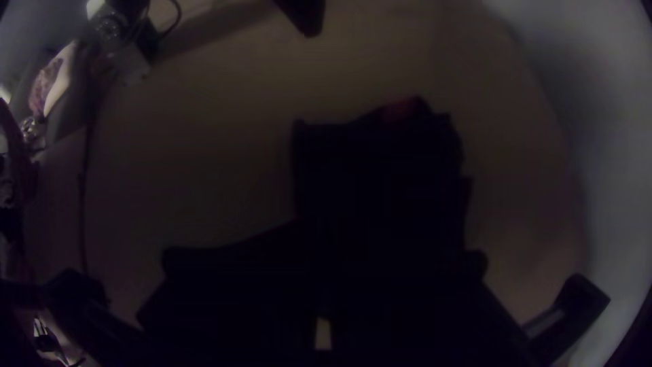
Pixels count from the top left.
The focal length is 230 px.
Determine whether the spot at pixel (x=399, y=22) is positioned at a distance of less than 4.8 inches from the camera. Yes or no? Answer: No.
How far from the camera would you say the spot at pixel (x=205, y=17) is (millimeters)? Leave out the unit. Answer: 290
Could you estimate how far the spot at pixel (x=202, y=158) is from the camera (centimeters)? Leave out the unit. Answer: 21.1
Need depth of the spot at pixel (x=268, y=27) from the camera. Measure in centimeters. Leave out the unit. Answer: 27.9
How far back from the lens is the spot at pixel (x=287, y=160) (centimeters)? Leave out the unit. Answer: 21.4
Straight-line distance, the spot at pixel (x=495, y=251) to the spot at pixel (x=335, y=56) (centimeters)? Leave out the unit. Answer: 29.2
